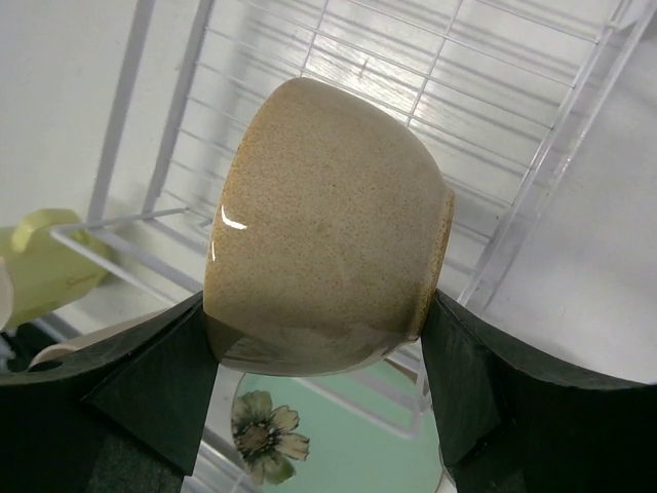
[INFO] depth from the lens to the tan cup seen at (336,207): 0.112 meters
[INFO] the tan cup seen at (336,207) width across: 0.069 meters
